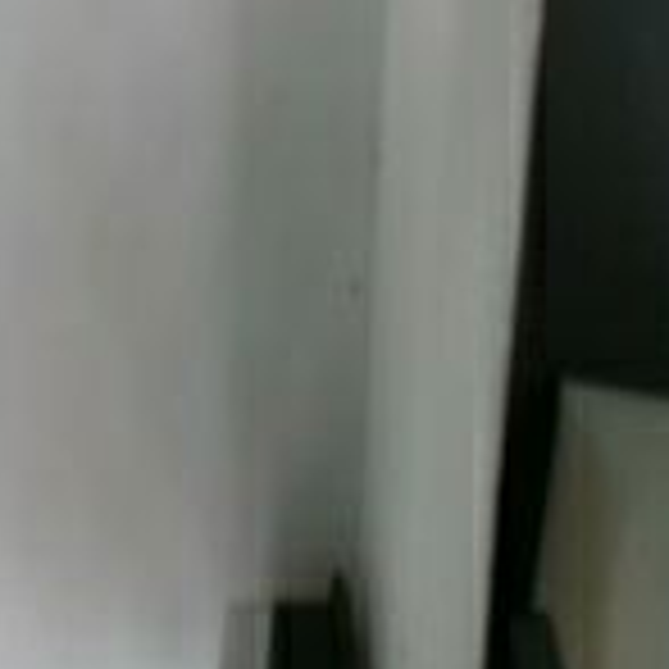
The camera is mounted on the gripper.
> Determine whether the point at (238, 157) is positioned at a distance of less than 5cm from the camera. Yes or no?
No
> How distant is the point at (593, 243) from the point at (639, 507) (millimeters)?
Roughly 20mm.
